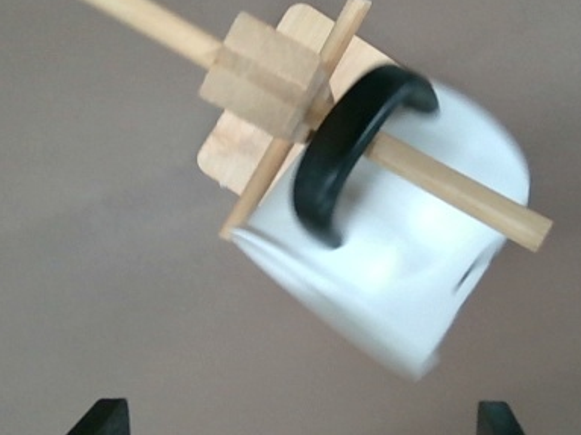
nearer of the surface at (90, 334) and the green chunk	no green chunk visible
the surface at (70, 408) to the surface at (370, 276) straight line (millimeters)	426
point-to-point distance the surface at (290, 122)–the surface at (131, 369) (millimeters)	424
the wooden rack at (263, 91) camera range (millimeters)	161
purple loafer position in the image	not in this picture
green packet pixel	not visible
